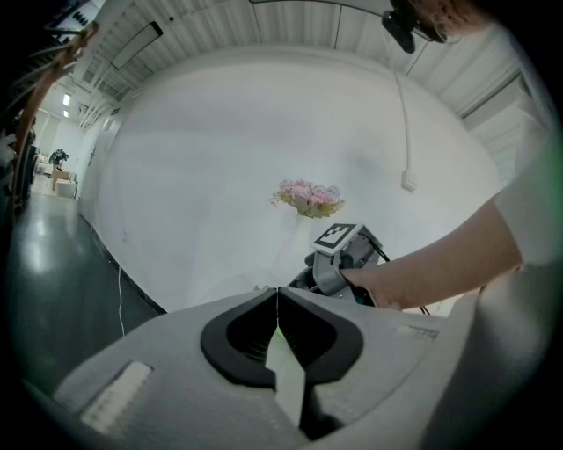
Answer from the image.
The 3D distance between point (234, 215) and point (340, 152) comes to 0.605 metres.
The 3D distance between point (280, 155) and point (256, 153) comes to 0.121 metres.
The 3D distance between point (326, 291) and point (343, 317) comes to 0.078 metres.
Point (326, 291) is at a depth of 0.131 metres.
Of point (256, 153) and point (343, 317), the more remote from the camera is point (256, 153).
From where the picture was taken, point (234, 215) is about 0.621 metres away.
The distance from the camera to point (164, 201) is 0.684 metres.
